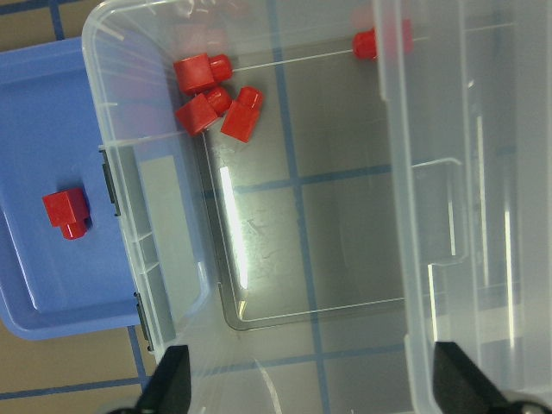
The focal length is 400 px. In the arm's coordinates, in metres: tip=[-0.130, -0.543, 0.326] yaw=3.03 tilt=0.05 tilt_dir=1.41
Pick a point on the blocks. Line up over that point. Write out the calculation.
Blocks: at (211, 102)
Going straight down, the gripper lands at: (291, 211)
Offset right in the picture: about -0.082 m
Offset up in the picture: about 0.126 m
Picture right, in the arm's axes = (cos(yaw), sin(yaw)) = (cos(3.03), sin(3.03)) = (-0.994, 0.111)
Picture up, in the arm's axes = (-sin(yaw), cos(yaw)) = (-0.111, -0.994)
Move = offset right * picture right + offset up * picture up = -0.082 * (-0.994, 0.111) + 0.126 * (-0.111, -0.994) = (0.068, -0.134) m
Target = tip + move = (-0.130, -0.543) + (0.068, -0.134) = (-0.062, -0.677) m
Distance to move = sqrt(0.068^2 + (-0.134)^2) = 0.150 m
Already lined up (within 0.02 m)? 0.150 >= 0.02, so no
